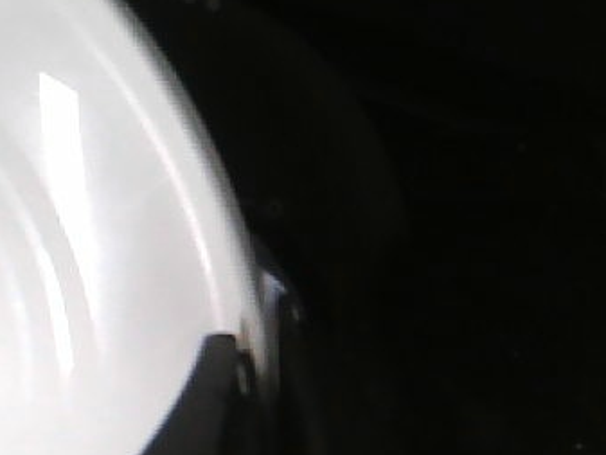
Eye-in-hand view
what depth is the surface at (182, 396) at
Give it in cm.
9.3 centimetres
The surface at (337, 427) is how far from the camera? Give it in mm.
80 millimetres
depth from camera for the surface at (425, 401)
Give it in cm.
17.3 centimetres
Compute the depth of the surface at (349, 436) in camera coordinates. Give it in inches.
3.1 inches
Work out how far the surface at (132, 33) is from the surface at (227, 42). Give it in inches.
2.7 inches
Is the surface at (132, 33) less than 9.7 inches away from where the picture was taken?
Yes
